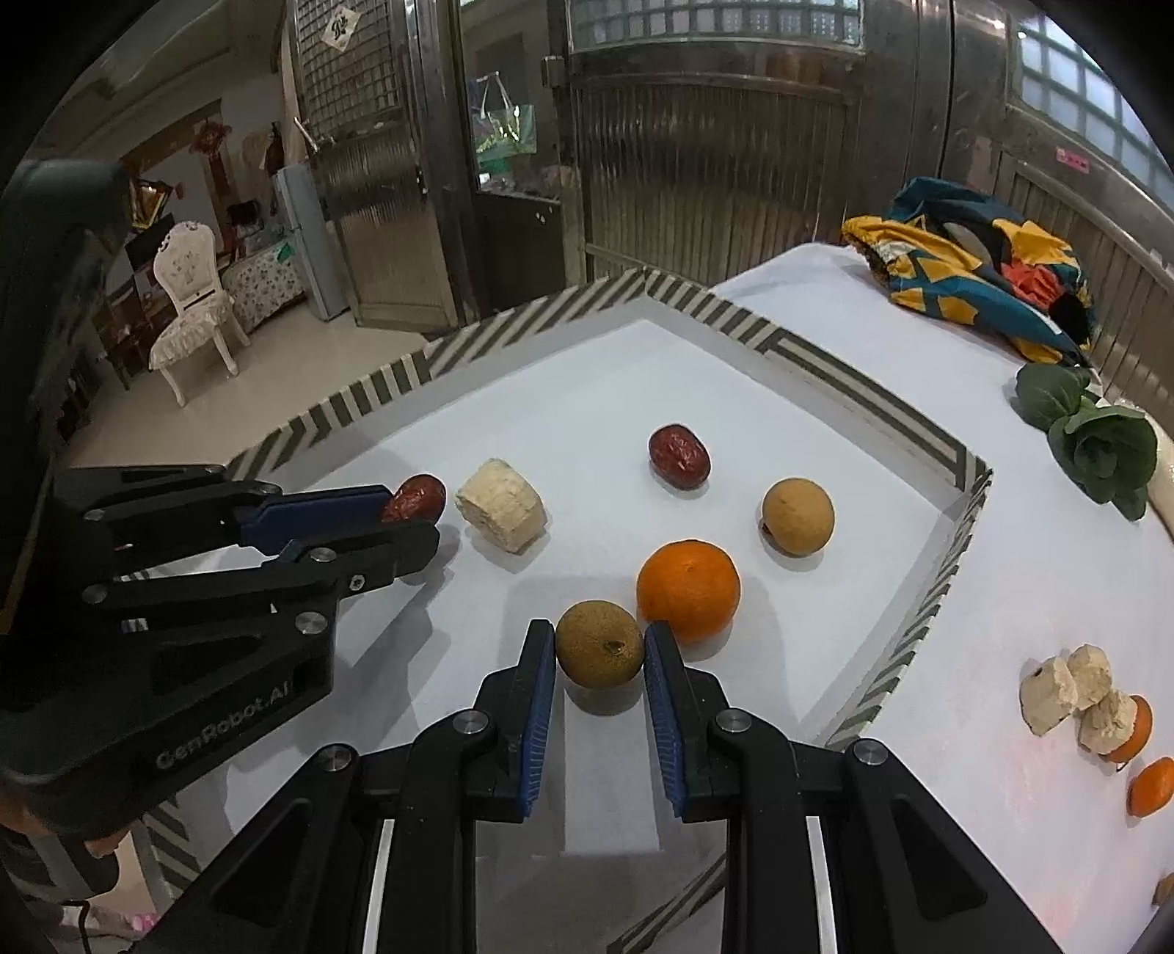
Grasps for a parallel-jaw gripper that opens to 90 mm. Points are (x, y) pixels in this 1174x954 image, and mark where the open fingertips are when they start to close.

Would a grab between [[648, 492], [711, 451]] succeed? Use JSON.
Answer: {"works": true}

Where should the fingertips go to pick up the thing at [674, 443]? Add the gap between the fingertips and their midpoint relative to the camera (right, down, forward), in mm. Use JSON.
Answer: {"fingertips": [[640, 491], [710, 445]], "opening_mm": 41, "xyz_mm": [35, -22, 181]}

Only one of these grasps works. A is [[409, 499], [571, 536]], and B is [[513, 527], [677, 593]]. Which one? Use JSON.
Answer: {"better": "A", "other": "finger_hits_object"}

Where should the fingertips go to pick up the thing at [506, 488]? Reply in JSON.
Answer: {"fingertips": [[440, 594], [516, 451]]}

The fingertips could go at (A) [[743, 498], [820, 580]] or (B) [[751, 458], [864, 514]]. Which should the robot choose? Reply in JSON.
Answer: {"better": "A", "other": "misses"}

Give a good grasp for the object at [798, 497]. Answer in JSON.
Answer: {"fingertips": [[726, 502], [851, 564]]}

